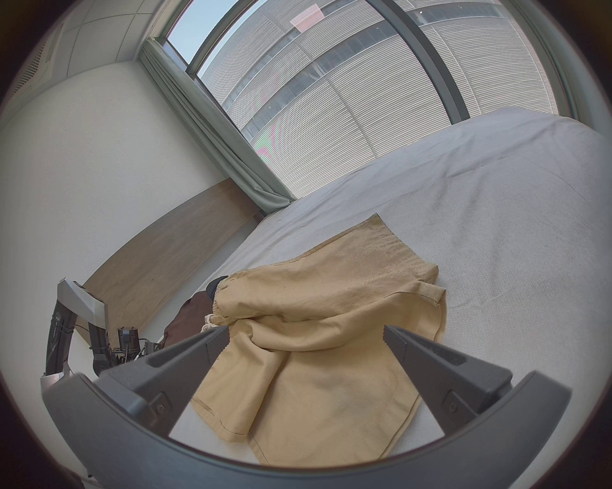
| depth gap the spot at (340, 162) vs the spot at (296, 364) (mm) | 887 |
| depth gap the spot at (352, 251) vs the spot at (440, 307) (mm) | 183 |
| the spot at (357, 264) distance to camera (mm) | 257 |
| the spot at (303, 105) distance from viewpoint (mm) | 931 |
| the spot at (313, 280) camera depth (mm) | 293 |
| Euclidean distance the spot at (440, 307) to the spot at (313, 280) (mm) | 211 |
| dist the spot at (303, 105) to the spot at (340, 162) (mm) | 489 |
